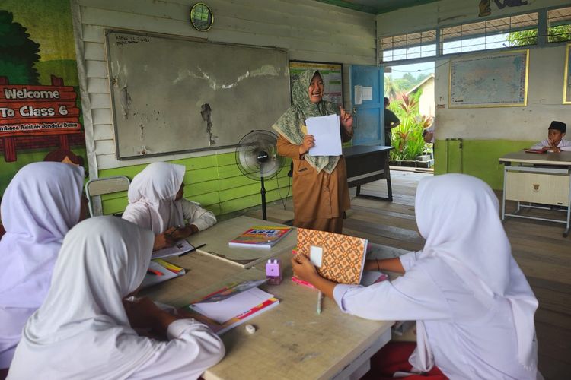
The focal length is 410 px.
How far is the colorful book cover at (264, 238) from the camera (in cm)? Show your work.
Edges: (228, 244), (291, 227)
Physical size across the view ≈ 34.2 cm
Apparent size = √((291 - 228)² + (244 - 227)²) = 65 px
Distance from the camera = focal length × physical size / apparent size = 410 × 34.2 / 65 = 215.7 cm
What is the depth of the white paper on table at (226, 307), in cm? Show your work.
Edges: (199, 314), (272, 294)
Physical size across the view ≈ 26.1 cm
Apparent size = √((272 - 199)² + (314 - 294)²) = 76 px
Distance from the camera = focal length × physical size / apparent size = 410 × 26.1 / 76 = 140.8 cm
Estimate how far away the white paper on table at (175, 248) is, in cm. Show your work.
Edges: (152, 259), (190, 243)
Physical size across the view ≈ 20.6 cm
Apparent size = √((190 - 152)² + (259 - 243)²) = 41 px
Distance from the camera = focal length × physical size / apparent size = 410 × 20.6 / 41 = 206.0 cm
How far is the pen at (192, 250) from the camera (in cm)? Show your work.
Edges: (178, 256), (206, 244)
Physical size across the view ≈ 15.1 cm
Apparent size = √((206 - 178)² + (256 - 244)²) = 30 px
Distance from the camera = focal length × physical size / apparent size = 410 × 15.1 / 30 = 206.4 cm
